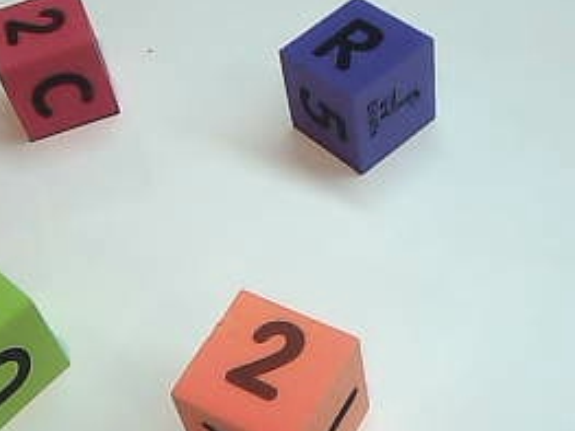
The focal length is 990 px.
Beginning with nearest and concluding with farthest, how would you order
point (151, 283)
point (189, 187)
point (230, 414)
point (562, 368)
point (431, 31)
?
point (230, 414)
point (562, 368)
point (151, 283)
point (189, 187)
point (431, 31)

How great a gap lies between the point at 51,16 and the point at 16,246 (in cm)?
12.1

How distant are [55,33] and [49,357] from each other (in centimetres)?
17.2

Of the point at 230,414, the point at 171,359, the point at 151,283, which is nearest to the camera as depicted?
the point at 230,414

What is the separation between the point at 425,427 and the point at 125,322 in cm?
13.9

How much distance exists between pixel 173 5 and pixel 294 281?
0.706 feet

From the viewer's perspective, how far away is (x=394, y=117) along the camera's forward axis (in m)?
0.465

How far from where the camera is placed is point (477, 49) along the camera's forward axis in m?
0.518

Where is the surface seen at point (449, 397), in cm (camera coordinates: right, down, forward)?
(6.3, 7.1, 39.6)

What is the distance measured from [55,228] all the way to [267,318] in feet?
0.512

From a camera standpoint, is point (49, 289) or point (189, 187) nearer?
point (49, 289)

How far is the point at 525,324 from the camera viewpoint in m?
0.411

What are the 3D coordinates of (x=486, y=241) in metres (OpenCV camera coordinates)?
(0.086, 0.011, 0.440)

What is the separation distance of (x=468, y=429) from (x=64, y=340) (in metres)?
0.178

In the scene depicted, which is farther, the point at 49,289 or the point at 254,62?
the point at 254,62

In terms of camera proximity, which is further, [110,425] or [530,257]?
[530,257]

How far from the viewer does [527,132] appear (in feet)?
1.565

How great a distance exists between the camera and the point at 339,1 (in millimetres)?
558

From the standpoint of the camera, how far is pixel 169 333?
1.417 feet

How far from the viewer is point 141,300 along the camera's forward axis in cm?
44.5

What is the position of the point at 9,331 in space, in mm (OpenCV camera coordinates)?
(-110, 46, 387)

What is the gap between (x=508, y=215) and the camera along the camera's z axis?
17.62 inches

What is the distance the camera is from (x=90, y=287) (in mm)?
453
